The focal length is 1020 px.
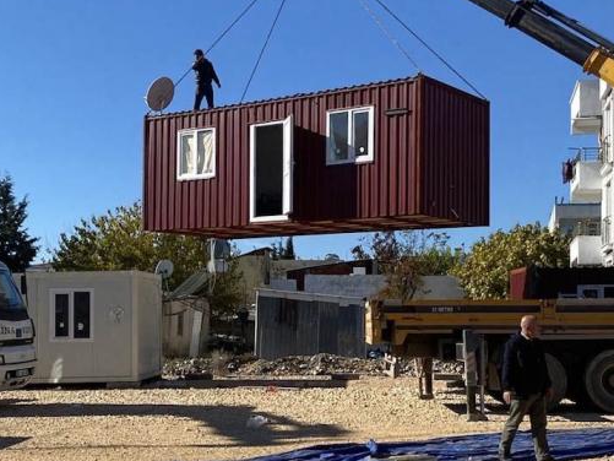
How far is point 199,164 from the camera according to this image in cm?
1966

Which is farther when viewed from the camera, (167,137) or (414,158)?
(167,137)

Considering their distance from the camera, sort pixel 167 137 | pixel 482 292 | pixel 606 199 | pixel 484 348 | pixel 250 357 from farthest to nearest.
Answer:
pixel 482 292, pixel 606 199, pixel 250 357, pixel 167 137, pixel 484 348

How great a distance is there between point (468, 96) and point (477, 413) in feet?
19.4

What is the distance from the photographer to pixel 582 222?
51.9 meters

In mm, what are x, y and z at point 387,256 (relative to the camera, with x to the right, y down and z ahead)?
(3590, 1170, 45653)

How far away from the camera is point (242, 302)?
4252 centimetres

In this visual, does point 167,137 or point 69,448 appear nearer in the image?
point 69,448

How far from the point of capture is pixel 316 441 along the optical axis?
13.1m

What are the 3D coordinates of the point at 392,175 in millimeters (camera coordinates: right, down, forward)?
(1456, -927, 17432)

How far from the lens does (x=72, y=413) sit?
17.0m

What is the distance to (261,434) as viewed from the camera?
46.0 ft

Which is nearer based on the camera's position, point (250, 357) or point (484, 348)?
point (484, 348)

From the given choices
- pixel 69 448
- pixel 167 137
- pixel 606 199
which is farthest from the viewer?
pixel 606 199

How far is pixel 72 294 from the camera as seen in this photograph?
21692 mm

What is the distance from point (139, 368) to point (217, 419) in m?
6.58

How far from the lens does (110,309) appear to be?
21.6 metres

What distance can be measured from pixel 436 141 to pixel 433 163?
1.29 ft

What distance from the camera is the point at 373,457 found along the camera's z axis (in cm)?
1091

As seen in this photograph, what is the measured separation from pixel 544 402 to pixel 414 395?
7997 millimetres

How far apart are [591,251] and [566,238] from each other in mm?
9720

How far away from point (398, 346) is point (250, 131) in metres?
5.05

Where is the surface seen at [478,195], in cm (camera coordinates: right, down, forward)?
(313, -64, 1882)
